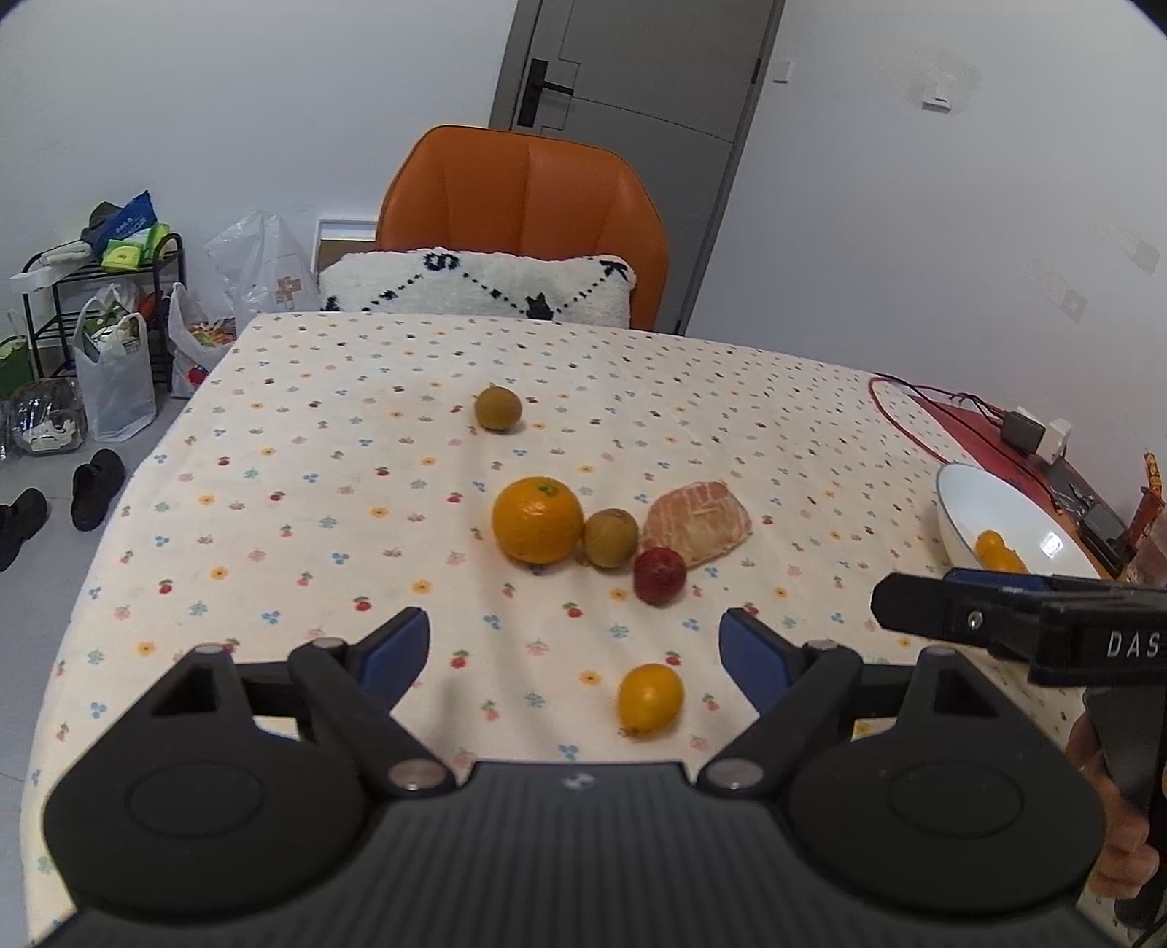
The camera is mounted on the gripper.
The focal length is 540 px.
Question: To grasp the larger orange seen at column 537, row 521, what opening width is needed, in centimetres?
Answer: 3.9 cm.

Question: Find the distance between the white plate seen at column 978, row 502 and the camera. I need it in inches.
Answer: 14.1 in.

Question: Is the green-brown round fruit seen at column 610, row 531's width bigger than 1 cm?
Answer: Yes.

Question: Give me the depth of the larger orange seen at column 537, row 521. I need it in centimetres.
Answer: 22.5 cm.

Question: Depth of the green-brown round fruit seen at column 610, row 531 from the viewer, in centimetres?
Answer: 23.9 cm.

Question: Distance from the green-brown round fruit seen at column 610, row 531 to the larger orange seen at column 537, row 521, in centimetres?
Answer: 3.4 cm.

